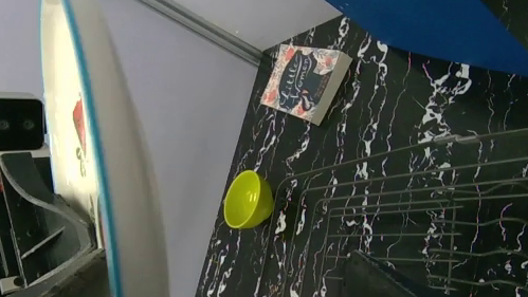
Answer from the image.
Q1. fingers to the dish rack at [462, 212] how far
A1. About 42.3 centimetres.

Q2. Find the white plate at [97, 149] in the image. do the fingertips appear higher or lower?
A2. Lower.

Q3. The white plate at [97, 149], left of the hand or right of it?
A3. Left.

